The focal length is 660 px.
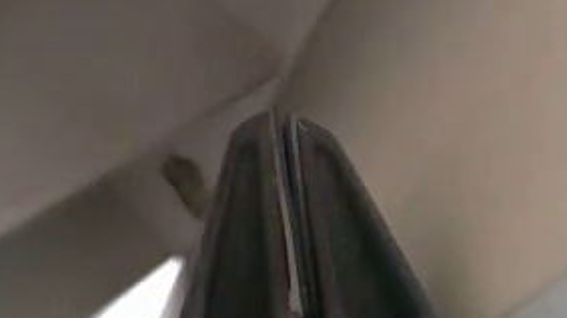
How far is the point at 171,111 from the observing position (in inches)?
17.14

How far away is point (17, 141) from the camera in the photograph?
0.368 m

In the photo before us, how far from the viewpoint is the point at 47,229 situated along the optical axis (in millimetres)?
632

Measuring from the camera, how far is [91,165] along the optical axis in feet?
1.238

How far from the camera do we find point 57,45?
432mm

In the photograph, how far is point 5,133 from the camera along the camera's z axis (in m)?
0.367

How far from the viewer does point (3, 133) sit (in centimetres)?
36.7
